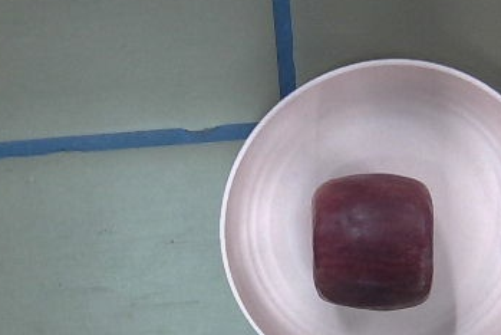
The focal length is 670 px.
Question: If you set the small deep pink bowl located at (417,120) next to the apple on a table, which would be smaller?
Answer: the apple

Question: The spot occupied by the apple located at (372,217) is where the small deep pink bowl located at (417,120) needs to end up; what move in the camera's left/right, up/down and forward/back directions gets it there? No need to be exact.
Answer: 29 millimetres left, 58 millimetres down and 55 millimetres back

